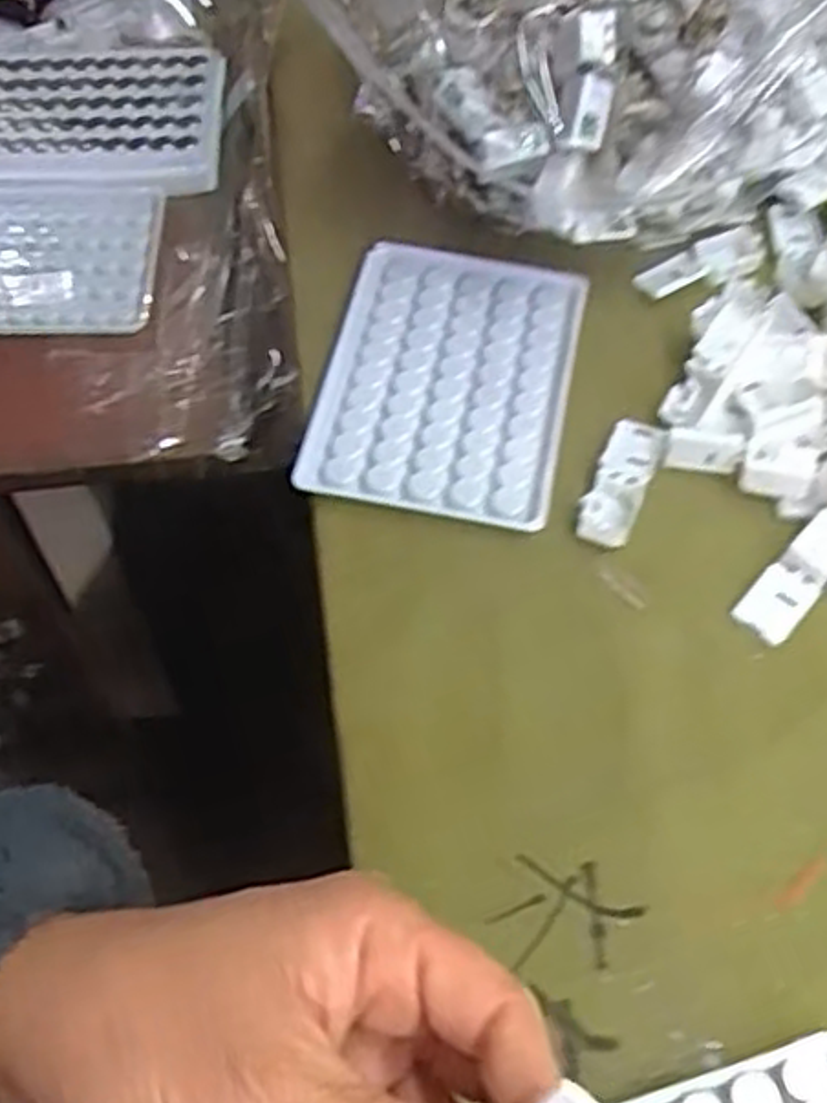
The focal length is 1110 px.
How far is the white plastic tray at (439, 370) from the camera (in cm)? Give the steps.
Edge pixels: (464, 254), (417, 513)
Actual size ≈ 10.5 cm
Size in pixels = sqrt((464 - 417)^2 + (513 - 254)^2) = 263 px
Distance = focal length * actual size / size in pixels = 1110 * 10.5 / 263 = 44.3 cm
